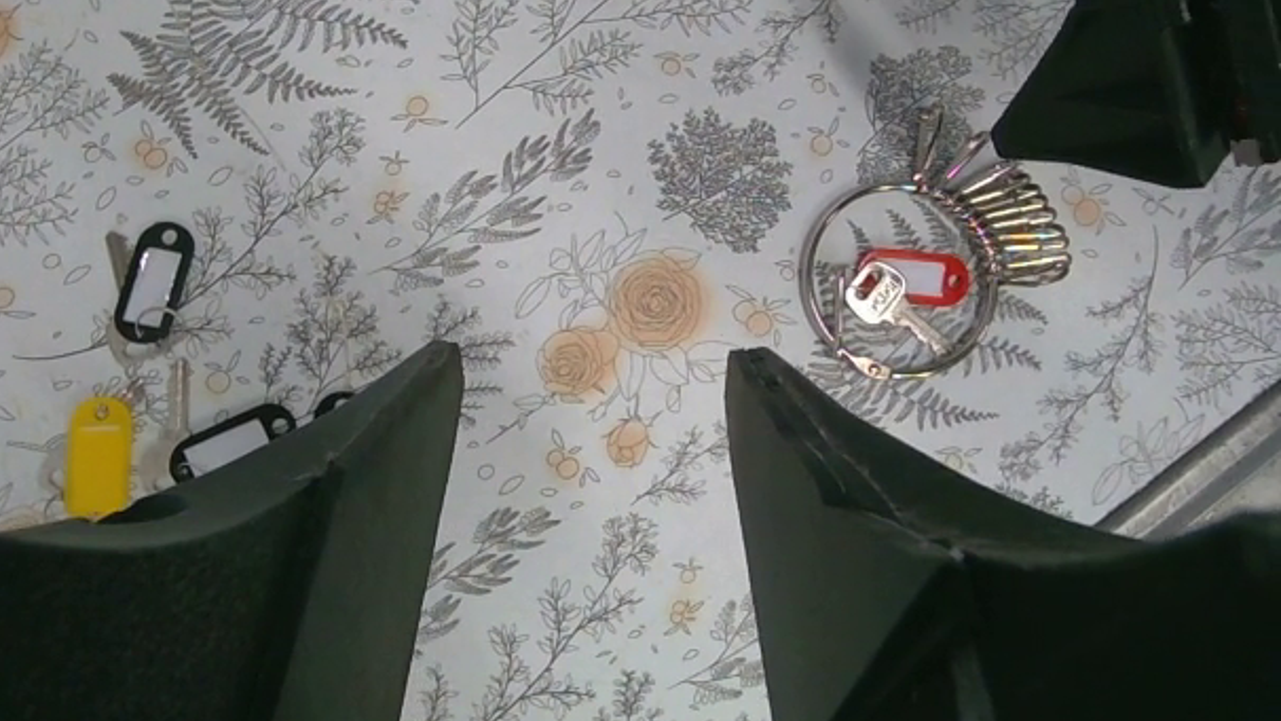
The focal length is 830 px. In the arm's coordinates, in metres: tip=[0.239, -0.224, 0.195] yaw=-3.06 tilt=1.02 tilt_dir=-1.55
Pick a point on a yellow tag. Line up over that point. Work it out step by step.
Yellow tag: pixel (96, 449)
Going straight down, the gripper lands at: (553, 372)
Error right in the picture: about -0.172 m
Error up in the picture: about -0.030 m
Picture right, in the arm's axes = (cos(yaw), sin(yaw)) = (cos(-3.06), sin(-3.06)) = (-0.997, -0.082)
Picture up, in the arm's axes = (-sin(yaw), cos(yaw)) = (0.082, -0.997)
Move = error right * picture right + error up * picture up = -0.172 * (-0.997, -0.082) + (-0.030) * (0.082, -0.997) = (0.169, 0.044) m
Target = tip + move = (0.239, -0.224) + (0.169, 0.044) = (0.408, -0.180) m
Length of the move = sqrt(0.169^2 + 0.044^2) = 0.175 m
Lined up before moving (within 0.02 m)? 0.175 >= 0.02, so no
